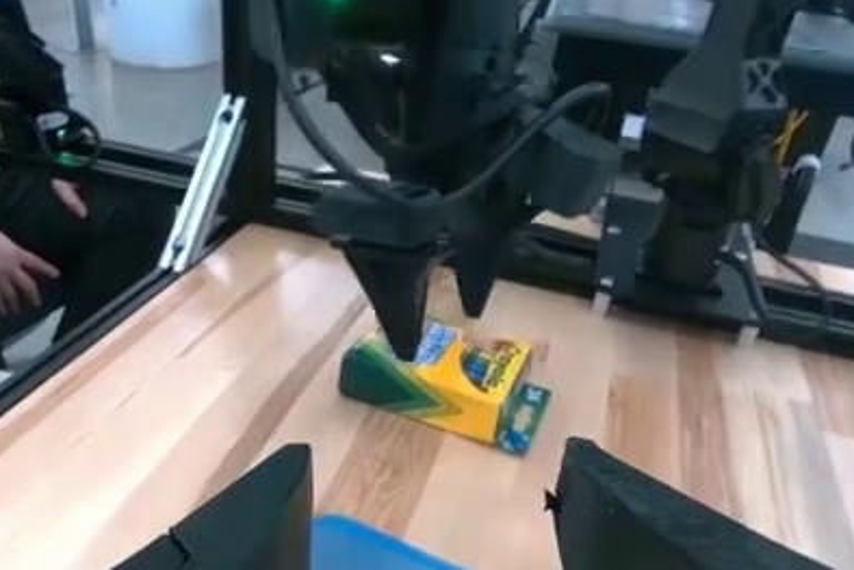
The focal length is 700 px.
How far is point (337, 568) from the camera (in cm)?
29.4
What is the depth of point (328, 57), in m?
0.319
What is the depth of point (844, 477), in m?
0.403
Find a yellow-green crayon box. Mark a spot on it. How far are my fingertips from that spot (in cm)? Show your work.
Where the fingertips would meet: pixel (432, 476), depth ≈ 10.9 cm
Yellow-green crayon box: pixel (460, 389), depth ≈ 39.6 cm
Ahead = object depth − fingertip depth = 39.6 − 10.9 = 28.7 cm
Right of the fingertips ≈ 4.4 cm
Down from the fingertips ≈ 0.0 cm
Distance = √(ahead² + right² + down²) = √(28.7² + 4.4² + 0.0²) = 29.0 cm
